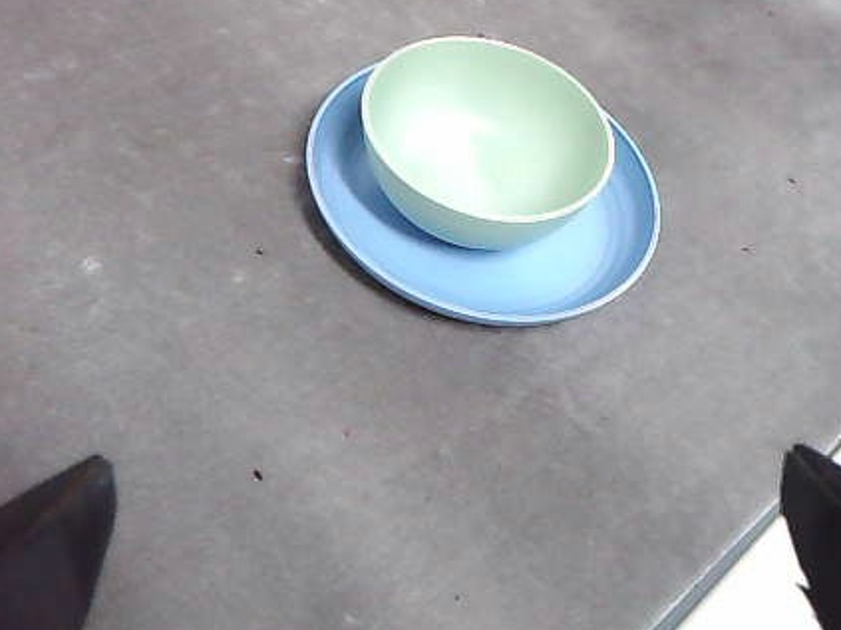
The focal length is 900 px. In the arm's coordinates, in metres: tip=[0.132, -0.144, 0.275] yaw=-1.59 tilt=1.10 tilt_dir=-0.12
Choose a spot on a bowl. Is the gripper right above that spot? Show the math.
Bowl: pixel (488, 140)
Going straight down, the gripper lands: below the picture
Error right in the picture ≈ 0.063 m
Error up in the picture ≈ 0.345 m
Picture right, in the arm's axes = (cos(yaw), sin(yaw)) = (cos(-1.59), sin(-1.59)) = (-0.019, -1.000)
Picture up, in the arm's axes = (-sin(yaw), cos(yaw)) = (1.000, -0.019)
Move = error right × picture right + error up × picture up = 0.063 × (-0.019, -1.000) + 0.345 × (1.000, -0.019) = (0.344, -0.070) m
Target = tip + move = (0.132, -0.144) + (0.344, -0.070) = (0.476, -0.214) m
Distance to move = √(0.344² + (-0.070)²) = 0.351 m
Lined up (within 0.02 m)? 0.351 ≥ 0.02, so no
